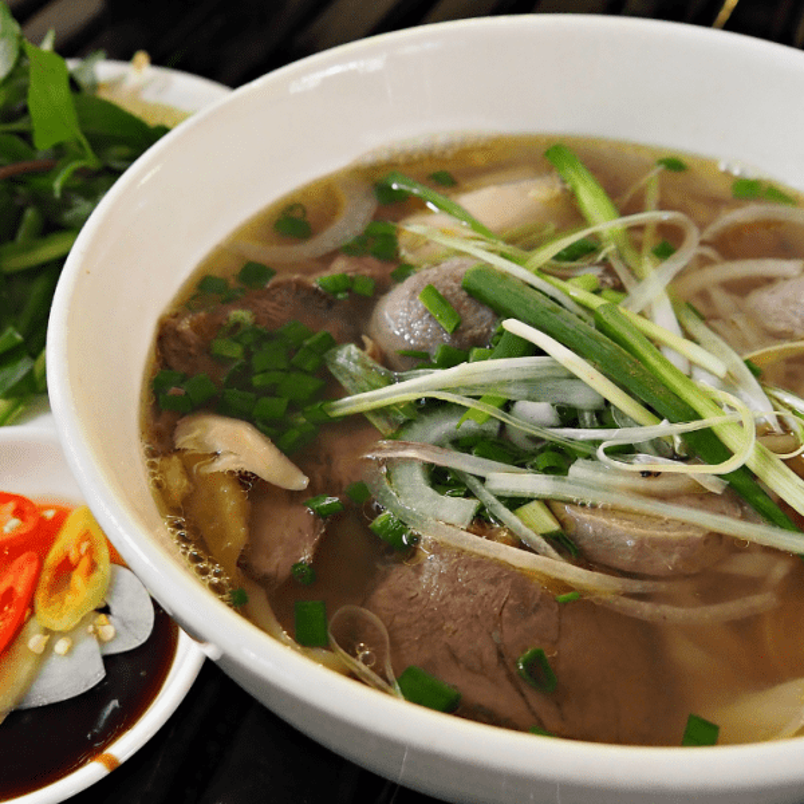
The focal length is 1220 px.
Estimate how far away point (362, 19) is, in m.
0.406
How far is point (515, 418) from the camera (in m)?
0.248
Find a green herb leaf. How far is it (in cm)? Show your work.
Pixel: (51, 101)
Edges: (35, 46), (62, 141)
Apparent size = √((62 − 35)² + (141 − 46)²) = 99 px
Physical size ≈ 2.7 cm
Depth = focal length × physical size / apparent size = 1220 × 2.7 / 99 = 33.3 cm
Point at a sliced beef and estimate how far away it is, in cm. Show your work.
Pixel: (517, 621)
Edges: (375, 586), (681, 725)
Apparent size = √((681 − 375)² + (725 − 586)²) = 336 px
Physical size ≈ 6.3 cm
Depth = focal length × physical size / apparent size = 1220 × 6.3 / 336 = 22.9 cm
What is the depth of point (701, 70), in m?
0.312
